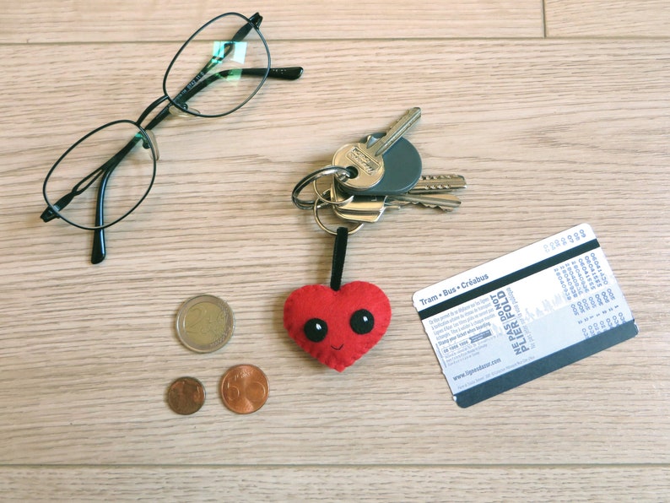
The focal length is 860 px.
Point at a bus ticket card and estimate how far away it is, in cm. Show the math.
Pixel: (524, 315)
Edges: (434, 350), (615, 279)
Size in the image = √((615 - 434)² + (350 - 279)²) = 194 px
Real size ≈ 8.5 cm
Distance = focal length × real size / size in the image = 860 × 8.5 / 194 = 37.7 cm
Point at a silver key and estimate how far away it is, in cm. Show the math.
Pixel: (372, 154)
Edges: (341, 182), (419, 108)
Size in the image = √((419 - 341)² + (182 - 108)²) = 108 px
Real size ≈ 4.8 cm
Distance = focal length × real size / size in the image = 860 × 4.8 / 108 = 38.2 cm
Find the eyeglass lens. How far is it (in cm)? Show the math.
Pixel: (218, 67)
Edges: (176, 105), (258, 31)
Size in the image = √((258 - 176)² + (105 - 31)²) = 110 px
Real size ≈ 5.1 cm
Distance = focal length × real size / size in the image = 860 × 5.1 / 110 = 39.9 cm
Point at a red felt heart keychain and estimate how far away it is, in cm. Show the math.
Pixel: (337, 315)
Edges: (326, 364), (348, 230)
Size in the image = √((348 - 326)² + (364 - 230)²) = 136 px
Real size ≈ 5.8 cm
Distance = focal length × real size / size in the image = 860 × 5.8 / 136 = 36.7 cm
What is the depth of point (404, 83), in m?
0.397
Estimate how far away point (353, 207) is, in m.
0.378
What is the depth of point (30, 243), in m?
0.385
